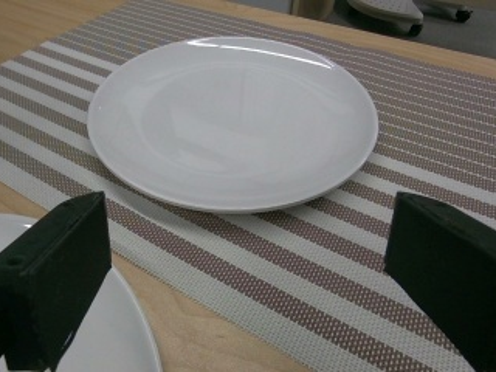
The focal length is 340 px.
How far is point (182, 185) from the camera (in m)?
0.201
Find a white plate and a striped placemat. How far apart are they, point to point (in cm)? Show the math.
White plate: at (233, 118), depth ≈ 25.2 cm
Striped placemat: at (450, 99), depth ≈ 27.3 cm
Gap across the image ≈ 18.0 cm
Depth gap = 27.3 − 25.2 = 2.1 cm
Total distance = √(gap across the image² + depth gap²) = √(18.0² + 2.1²) = 18.1 cm
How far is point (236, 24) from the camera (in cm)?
37.1
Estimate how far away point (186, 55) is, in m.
0.298
